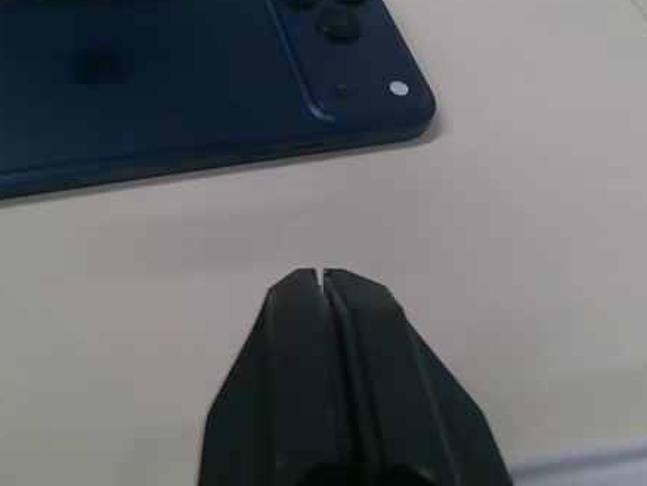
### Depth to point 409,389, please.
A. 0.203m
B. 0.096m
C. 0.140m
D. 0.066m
D. 0.066m

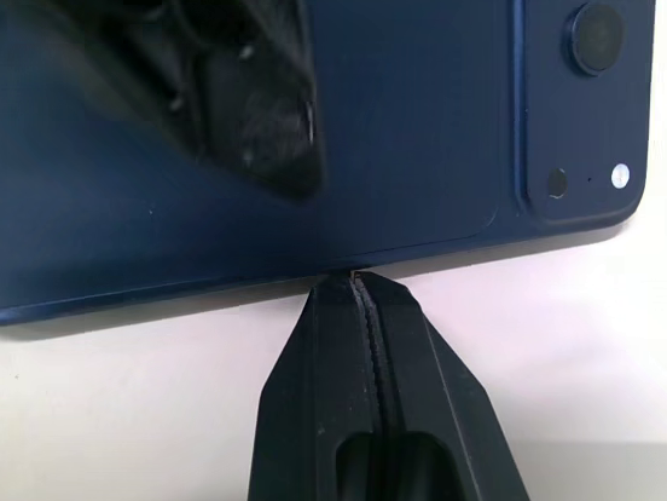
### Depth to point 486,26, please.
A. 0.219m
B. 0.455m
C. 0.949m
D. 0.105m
D. 0.105m

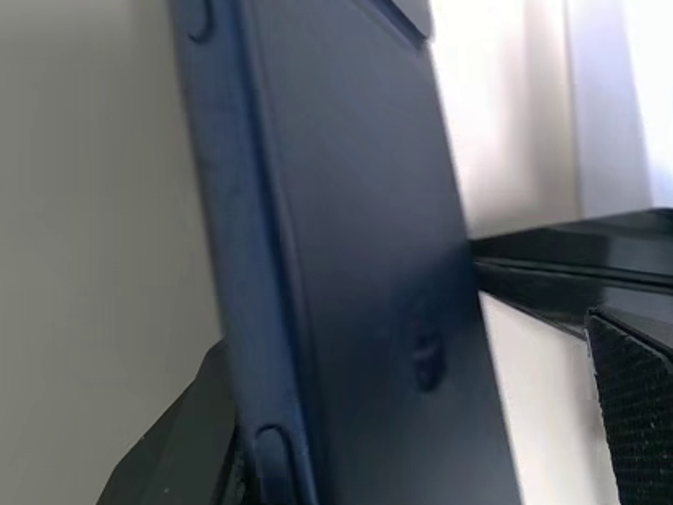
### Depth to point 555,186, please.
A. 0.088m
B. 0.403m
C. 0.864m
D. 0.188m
D. 0.188m

